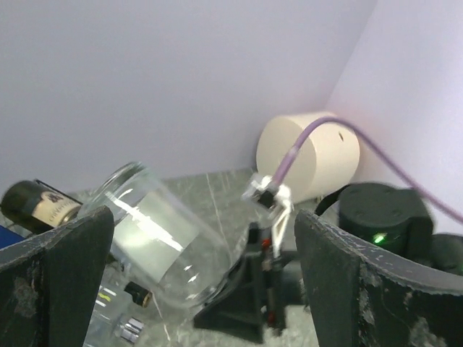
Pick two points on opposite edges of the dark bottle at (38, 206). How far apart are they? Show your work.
Actual span ≈ 7.5 cm
Edge pixels: (27, 229), (48, 187)
Span in pixels = √((48 - 27)² + (229 - 187)²) = 47 px
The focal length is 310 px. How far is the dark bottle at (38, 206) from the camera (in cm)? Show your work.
Distance from the camera = focal length × actual span / span in pixels = 310 × 7.5 / 47 = 49.5 cm
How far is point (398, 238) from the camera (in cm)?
24.5
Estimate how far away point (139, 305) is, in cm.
54.2
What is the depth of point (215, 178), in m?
0.941
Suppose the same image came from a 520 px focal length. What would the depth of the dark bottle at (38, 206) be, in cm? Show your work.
Distance from the camera = focal length × actual span / span in pixels = 520 × 7.5 / 47 = 83.0 cm
